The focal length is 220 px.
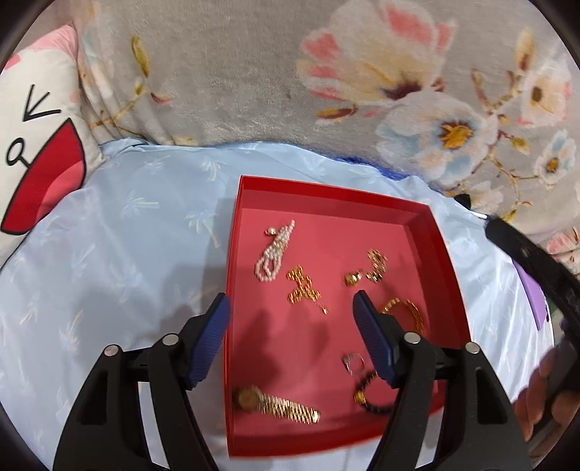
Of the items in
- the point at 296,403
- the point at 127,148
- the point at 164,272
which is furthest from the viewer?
the point at 127,148

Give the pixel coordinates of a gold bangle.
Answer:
[406, 312]

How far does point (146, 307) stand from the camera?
0.549ft

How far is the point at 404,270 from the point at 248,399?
223 millimetres

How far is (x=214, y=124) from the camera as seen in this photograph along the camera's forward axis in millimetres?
293

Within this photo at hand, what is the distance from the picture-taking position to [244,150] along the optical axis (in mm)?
315

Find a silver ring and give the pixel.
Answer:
(353, 362)

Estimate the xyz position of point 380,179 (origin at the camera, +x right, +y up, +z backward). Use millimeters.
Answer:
(140, 86, -318)

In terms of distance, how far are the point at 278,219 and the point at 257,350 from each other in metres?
0.140

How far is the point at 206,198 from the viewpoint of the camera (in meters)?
0.251

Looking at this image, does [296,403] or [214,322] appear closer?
[214,322]

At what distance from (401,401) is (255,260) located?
0.185 m

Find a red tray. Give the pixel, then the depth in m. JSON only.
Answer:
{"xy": [440, 250], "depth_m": 0.228}

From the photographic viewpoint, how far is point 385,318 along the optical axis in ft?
0.287

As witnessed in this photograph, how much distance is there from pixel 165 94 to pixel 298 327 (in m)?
0.344

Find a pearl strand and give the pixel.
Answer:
[274, 252]

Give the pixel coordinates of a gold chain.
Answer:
(305, 290)

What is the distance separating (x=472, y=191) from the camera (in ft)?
1.170

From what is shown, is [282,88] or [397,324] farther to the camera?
[282,88]

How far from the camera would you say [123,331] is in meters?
0.147

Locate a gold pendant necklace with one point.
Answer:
(377, 263)

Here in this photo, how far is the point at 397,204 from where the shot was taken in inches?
9.96

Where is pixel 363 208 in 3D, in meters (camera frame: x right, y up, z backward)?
(0.088, 0.032, -0.258)
